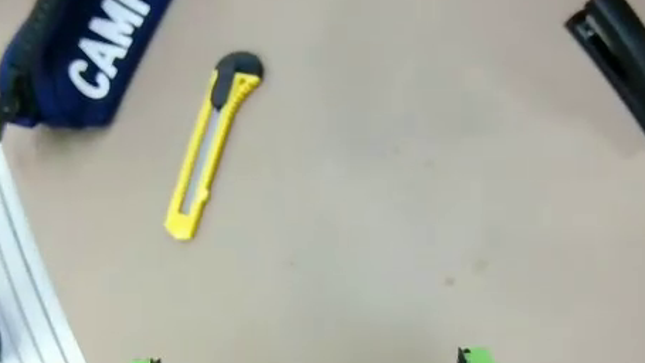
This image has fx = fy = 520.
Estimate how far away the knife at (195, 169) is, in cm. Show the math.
Real size: about 14.6 cm
Edges: (168, 233), (247, 52)
Size in pixels = sqrt((247 - 168)^2 + (233 - 52)^2) = 197 px
Depth = focal length * real size / size in pixels = 520 * 14.6 / 197 = 38.5 cm
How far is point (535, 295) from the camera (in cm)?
31.9
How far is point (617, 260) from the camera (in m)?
0.31
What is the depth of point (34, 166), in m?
0.40
